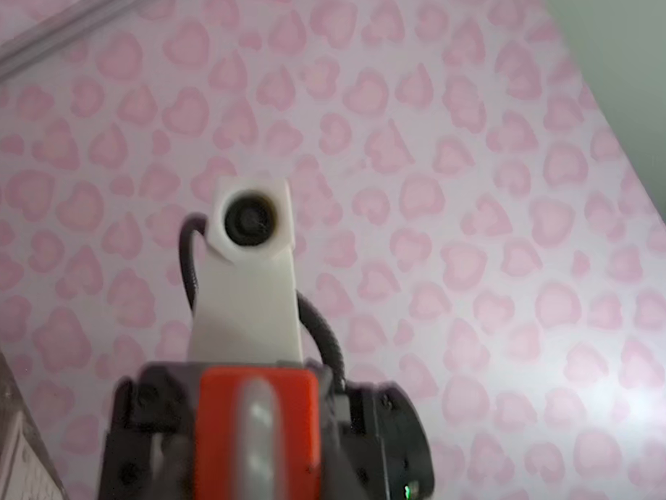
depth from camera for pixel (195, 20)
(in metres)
It's about 0.691 m away.
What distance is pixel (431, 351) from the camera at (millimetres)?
Roughly 790 mm.
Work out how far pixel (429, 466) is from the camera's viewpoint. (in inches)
Somewhere near 10.5 in.
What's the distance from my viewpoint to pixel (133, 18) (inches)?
It's roughly 26.5 in from the lens.
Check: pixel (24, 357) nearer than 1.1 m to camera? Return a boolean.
True
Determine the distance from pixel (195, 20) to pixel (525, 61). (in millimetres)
I'd say 518 mm.
